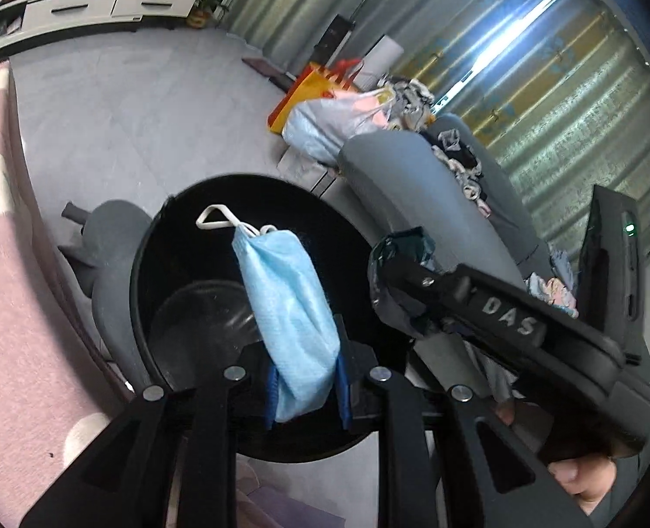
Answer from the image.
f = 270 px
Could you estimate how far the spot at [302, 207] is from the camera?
8.9in
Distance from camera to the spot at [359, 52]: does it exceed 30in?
yes
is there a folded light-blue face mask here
yes
